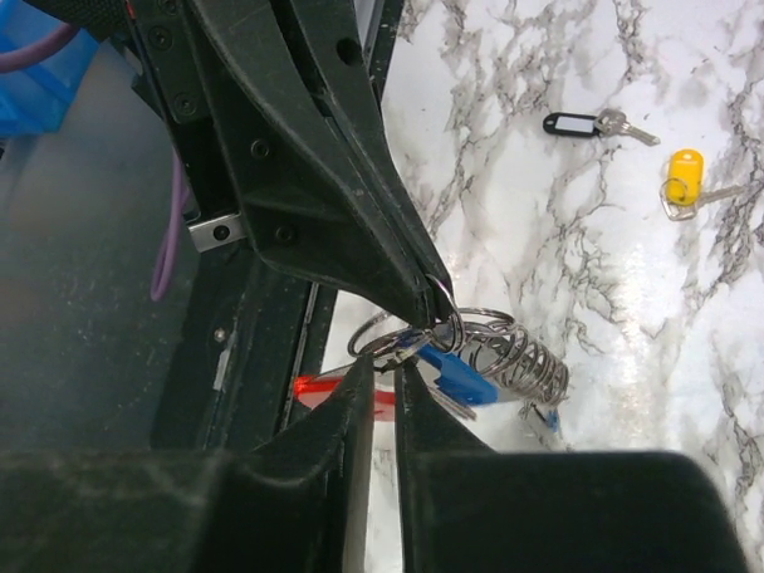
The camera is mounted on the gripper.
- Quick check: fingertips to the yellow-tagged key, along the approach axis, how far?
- about 215 mm
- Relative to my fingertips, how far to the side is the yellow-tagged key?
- right: 212 mm
